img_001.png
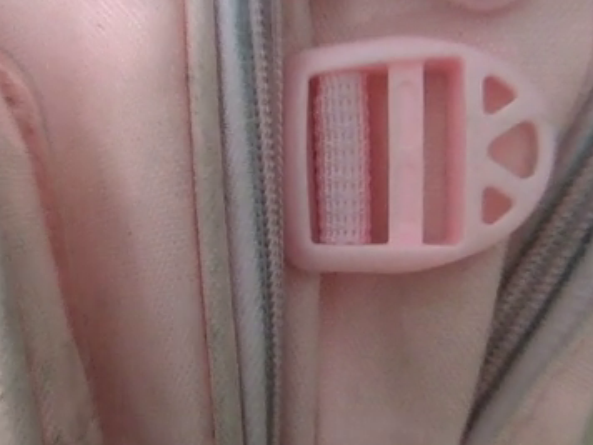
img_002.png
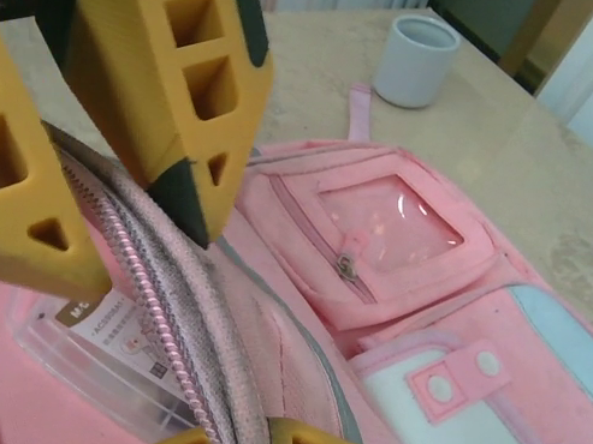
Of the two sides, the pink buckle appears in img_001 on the right.
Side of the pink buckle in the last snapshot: right.
